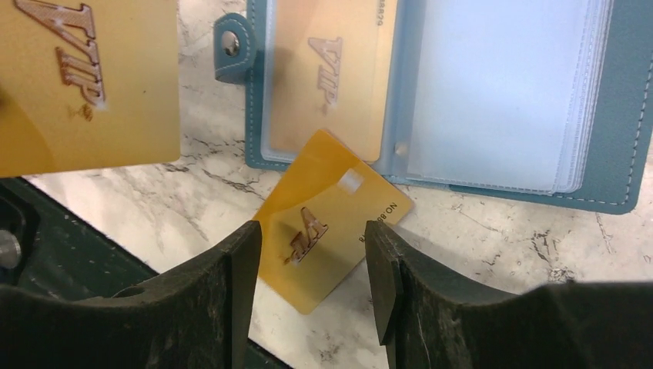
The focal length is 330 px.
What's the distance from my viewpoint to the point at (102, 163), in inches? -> 4.2 inches
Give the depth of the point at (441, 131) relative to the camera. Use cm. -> 12.9 centimeters
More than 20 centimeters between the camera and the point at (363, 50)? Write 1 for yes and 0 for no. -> 0
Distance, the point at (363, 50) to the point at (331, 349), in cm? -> 14.7 centimeters
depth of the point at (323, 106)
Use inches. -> 5.8 inches
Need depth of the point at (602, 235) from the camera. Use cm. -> 12.8 centimeters
